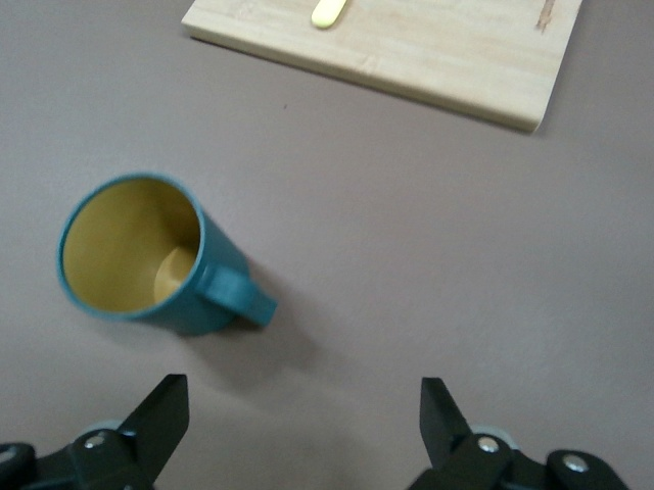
What's the distance from my viewpoint to the spot at [267, 22] (mm)? No need to be exact. Tell me briefly.
Answer:
The depth of the spot at [267, 22] is 356 millimeters.
What's the distance from my viewpoint to the spot at [80, 450] (mm)? No need to be exact. Tell me briefly.
Answer:
The depth of the spot at [80, 450] is 101 millimeters.
What's the distance from my viewpoint to the spot at [101, 474] (mm)? No need to be exact. Tell me briefly.
Answer:
The depth of the spot at [101, 474] is 89 millimeters.
What's the distance from my viewpoint to the spot at [292, 358] (mm)? No need to be exact. Tell me briefly.
Answer:
The depth of the spot at [292, 358] is 274 millimeters.
What's the distance from my viewpoint to the spot at [517, 97] (mm)? No need to be exact. Tell me briefly.
Answer:
The depth of the spot at [517, 97] is 307 millimeters.
What's the distance from my viewpoint to the spot at [440, 81] (mm)? No need to be exact. Tell me briefly.
Answer:
The depth of the spot at [440, 81] is 319 millimeters.
How far does the spot at [267, 22] sit from the spot at [517, 97] (mm)? No need to be exact. Tell me briefly.
Answer:
The spot at [267, 22] lies at a distance from the spot at [517, 97] of about 226 millimeters.
Compute the depth of the spot at [371, 64] in camera coordinates. Use mm. No need to be exact. Tell me briefly.
Answer:
Measured from the camera, the spot at [371, 64] is 330 millimeters away.
